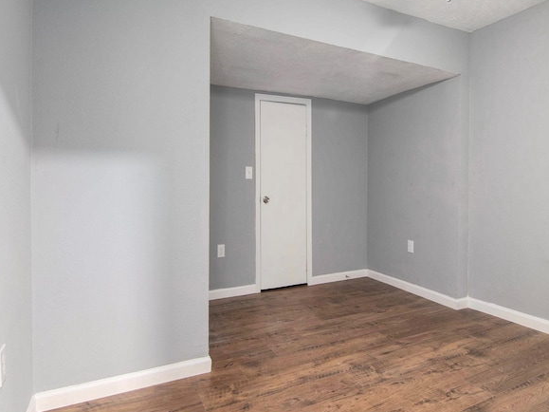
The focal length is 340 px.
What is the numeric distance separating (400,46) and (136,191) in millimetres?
2081

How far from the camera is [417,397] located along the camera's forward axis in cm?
161

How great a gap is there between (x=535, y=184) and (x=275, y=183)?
211 centimetres

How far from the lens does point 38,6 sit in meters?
1.49

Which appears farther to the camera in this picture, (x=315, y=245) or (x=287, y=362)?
(x=315, y=245)

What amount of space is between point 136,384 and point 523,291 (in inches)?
105

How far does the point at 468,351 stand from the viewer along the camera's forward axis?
207 centimetres

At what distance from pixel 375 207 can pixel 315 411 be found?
259 cm

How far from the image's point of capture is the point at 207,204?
6.04ft

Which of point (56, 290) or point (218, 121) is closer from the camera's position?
point (56, 290)

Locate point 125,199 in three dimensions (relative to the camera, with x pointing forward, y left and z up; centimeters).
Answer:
(166, 73, 3)

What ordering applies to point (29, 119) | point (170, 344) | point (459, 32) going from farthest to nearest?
point (459, 32) → point (170, 344) → point (29, 119)

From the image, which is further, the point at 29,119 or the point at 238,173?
the point at 238,173

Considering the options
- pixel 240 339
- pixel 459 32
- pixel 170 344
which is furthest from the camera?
pixel 459 32

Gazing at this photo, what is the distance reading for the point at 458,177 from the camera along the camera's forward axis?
2808 mm

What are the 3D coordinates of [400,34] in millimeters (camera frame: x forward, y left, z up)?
(2428, -919, 1246)

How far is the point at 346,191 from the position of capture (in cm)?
376

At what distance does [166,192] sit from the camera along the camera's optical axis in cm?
174

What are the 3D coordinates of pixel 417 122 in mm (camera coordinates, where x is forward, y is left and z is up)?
(3160, -1358, 787)

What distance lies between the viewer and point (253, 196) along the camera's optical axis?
3.28 meters

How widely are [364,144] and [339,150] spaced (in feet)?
1.15

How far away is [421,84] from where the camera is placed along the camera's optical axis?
3016 mm

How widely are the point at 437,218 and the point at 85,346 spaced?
2801 mm
